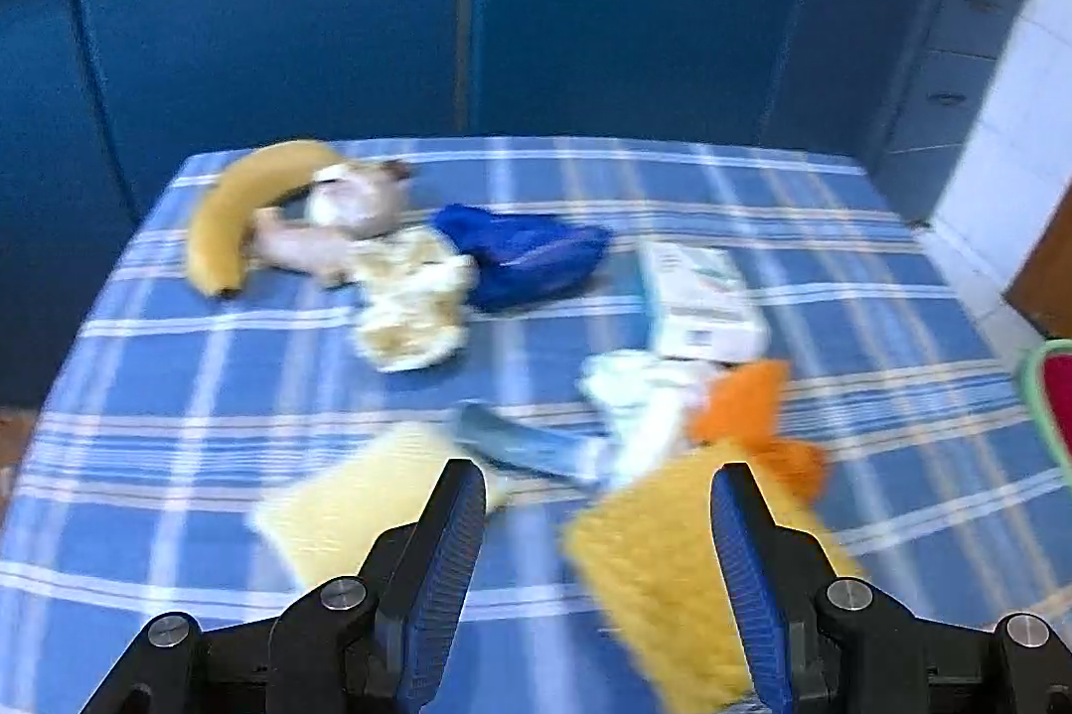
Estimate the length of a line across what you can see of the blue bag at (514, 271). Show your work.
Physical size ~ 5.0 cm
Opposite edges: (510, 308), (521, 214)
Size in pixels = sqrt((521 - 510)**2 + (308 - 214)**2) = 95 px
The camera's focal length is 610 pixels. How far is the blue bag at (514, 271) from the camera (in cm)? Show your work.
Distance from the camera = focal length * physical size / size in pixels = 610 * 5.0 / 95 = 32.1 cm
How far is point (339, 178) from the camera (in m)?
0.323
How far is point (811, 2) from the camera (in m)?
0.762
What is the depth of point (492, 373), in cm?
28.2
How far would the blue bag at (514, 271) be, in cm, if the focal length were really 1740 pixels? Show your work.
Distance from the camera = focal length * physical size / size in pixels = 1740 * 5.0 / 95 = 91.6 cm
